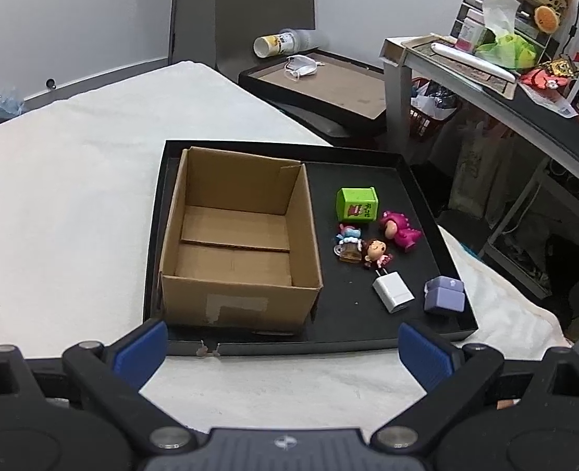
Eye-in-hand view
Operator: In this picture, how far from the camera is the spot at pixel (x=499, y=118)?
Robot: about 0.529 m
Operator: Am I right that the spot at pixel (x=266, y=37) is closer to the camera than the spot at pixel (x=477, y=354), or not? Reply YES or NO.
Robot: NO
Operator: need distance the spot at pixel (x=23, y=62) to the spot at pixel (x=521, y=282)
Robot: about 1.990 m
